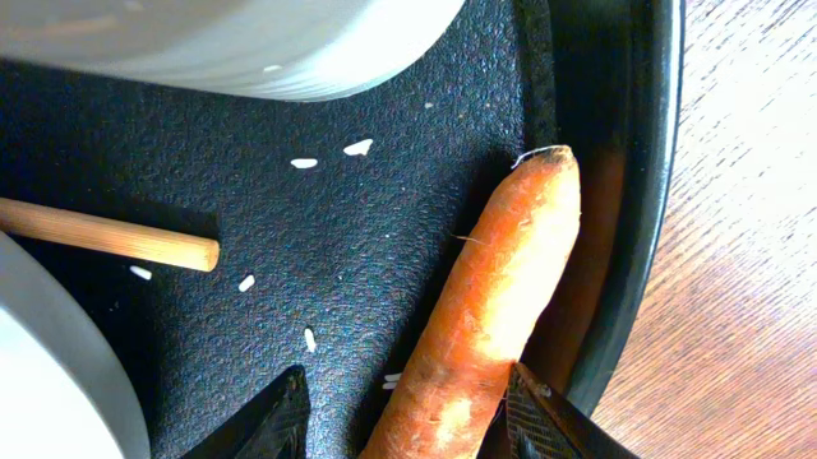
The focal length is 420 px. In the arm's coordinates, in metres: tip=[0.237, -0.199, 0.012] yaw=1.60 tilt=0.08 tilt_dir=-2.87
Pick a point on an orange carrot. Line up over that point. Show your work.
Orange carrot: pixel (492, 300)
Going straight down, the gripper lands at: (406, 356)
Offset right in the picture ≈ 0.019 m
Offset up in the picture ≈ 0.019 m
Picture right, in the arm's axes = (cos(yaw), sin(yaw)) = (cos(1.60), sin(1.60)) = (-0.029, 1.000)
Picture up, in the arm's axes = (-sin(yaw), cos(yaw)) = (-1.000, -0.029)
Move = offset right · picture right + offset up · picture up = 0.019 · (-0.029, 1.000) + 0.019 · (-1.000, -0.029) = (-0.020, 0.018) m
Goal = tip + move = (0.237, -0.199) + (-0.020, 0.018) = (0.217, -0.181) m
Length of the move = √((-0.020)² + 0.018²) = 0.027 m
Lined up before moving (within 0.02 m)? 0.027 ≥ 0.02, so no
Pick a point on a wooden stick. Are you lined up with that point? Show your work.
Wooden stick: pixel (104, 236)
Going straight down, the gripper lands at: (406, 356)
Offset right in the picture ≈ -0.075 m
Offset up in the picture ≈ 0.027 m
Picture right, in the arm's axes = (cos(yaw), sin(yaw)) = (cos(1.60), sin(1.60)) = (-0.029, 1.000)
Picture up, in the arm's axes = (-sin(yaw), cos(yaw)) = (-1.000, -0.029)
Move = offset right · picture right + offset up · picture up = -0.075 · (-0.029, 1.000) + 0.027 · (-1.000, -0.029) = (-0.025, -0.076) m
Goal = tip + move = (0.237, -0.199) + (-0.025, -0.076) = (0.212, -0.275) m
Length of the move = √((-0.025)² + (-0.076)²) = 0.080 m
Lined up (within 0.02 m)? 0.080 ≥ 0.02, so no
